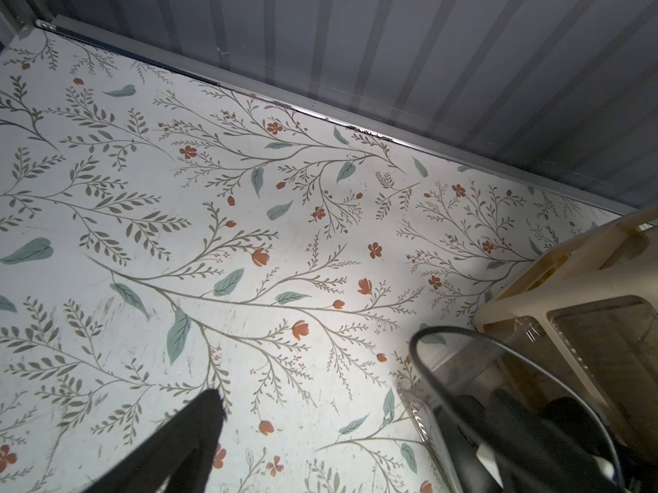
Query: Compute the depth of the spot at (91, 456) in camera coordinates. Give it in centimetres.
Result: 20.3 centimetres, roughly.
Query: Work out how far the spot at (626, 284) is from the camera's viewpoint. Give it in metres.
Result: The depth is 0.148 metres.
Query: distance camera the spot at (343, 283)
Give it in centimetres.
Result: That's 27.4 centimetres.
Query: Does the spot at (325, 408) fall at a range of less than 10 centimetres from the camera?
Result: No.
